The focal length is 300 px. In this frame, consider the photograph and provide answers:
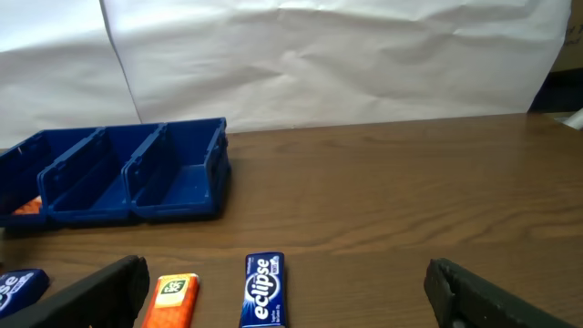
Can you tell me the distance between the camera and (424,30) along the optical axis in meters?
0.534

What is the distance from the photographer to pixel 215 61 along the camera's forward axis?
0.543m

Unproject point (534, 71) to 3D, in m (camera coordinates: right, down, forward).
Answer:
(0.480, -0.188, 0.582)

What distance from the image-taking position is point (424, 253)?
315mm

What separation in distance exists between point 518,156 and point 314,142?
0.337 meters

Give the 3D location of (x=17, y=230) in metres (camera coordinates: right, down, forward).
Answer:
(-0.358, 0.083, 0.390)

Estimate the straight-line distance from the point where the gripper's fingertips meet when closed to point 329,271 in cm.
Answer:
22.1

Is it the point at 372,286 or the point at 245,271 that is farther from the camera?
the point at 245,271

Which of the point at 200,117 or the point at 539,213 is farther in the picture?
the point at 200,117

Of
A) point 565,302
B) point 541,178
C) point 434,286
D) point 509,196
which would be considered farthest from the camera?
point 541,178

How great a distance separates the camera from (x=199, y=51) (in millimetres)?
533

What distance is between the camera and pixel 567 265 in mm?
293

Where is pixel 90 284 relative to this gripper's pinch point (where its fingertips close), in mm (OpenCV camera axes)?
(-48, -2, -28)

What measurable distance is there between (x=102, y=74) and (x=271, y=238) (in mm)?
457

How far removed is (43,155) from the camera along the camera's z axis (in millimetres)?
462

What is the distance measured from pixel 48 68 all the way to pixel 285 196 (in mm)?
503

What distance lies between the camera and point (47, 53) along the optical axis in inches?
20.84

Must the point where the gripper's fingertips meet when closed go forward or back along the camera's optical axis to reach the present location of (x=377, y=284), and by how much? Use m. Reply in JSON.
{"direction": "forward", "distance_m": 0.187}

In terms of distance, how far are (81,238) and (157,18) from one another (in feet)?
1.206

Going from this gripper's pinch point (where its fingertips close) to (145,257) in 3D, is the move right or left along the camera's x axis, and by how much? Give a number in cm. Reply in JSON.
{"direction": "left", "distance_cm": 16.4}

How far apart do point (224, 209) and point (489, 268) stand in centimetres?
31.0

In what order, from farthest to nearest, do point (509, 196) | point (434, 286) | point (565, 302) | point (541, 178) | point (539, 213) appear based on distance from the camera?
point (541, 178) → point (509, 196) → point (539, 213) → point (565, 302) → point (434, 286)

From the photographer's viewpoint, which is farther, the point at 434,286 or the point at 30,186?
the point at 30,186

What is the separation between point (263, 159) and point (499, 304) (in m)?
0.460

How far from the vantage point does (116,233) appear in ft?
1.220

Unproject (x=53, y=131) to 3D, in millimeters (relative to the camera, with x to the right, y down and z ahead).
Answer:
(-376, -56, 470)

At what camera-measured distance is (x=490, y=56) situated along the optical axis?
562mm
